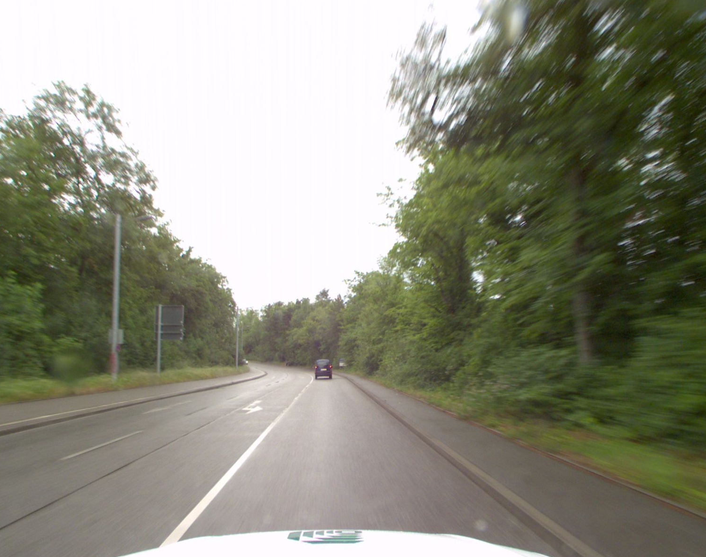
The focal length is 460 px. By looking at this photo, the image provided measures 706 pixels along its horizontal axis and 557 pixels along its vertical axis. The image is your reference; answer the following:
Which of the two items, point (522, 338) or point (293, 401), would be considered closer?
point (522, 338)

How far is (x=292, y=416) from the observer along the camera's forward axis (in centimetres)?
1241

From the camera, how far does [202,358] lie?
45751mm

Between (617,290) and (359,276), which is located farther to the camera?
(359,276)

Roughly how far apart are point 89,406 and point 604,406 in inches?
568

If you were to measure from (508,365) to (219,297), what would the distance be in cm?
5195

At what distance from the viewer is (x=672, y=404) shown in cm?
625

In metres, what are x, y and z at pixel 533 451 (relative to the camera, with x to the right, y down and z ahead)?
(2.67, 2.55, 6.66)

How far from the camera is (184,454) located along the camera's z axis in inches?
275

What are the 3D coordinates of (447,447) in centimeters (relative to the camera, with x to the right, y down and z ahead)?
(147, 261, 692)

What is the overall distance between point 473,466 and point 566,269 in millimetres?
4700

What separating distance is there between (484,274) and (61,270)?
19734mm

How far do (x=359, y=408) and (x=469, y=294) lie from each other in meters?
9.83

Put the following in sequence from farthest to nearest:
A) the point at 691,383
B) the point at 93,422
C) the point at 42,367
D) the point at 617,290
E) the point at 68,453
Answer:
the point at 42,367 → the point at 93,422 → the point at 617,290 → the point at 68,453 → the point at 691,383

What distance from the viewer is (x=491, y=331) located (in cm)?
1604

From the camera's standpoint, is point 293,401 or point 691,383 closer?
point 691,383

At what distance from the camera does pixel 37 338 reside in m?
18.3

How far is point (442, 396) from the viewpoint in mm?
15655

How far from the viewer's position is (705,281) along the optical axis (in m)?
10.6

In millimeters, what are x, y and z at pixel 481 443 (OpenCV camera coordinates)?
(2086, 2673, 7310)

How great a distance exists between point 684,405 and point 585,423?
94.4 inches

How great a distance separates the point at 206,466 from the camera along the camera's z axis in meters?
6.21

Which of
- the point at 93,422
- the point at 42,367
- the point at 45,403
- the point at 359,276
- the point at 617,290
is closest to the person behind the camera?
the point at 617,290
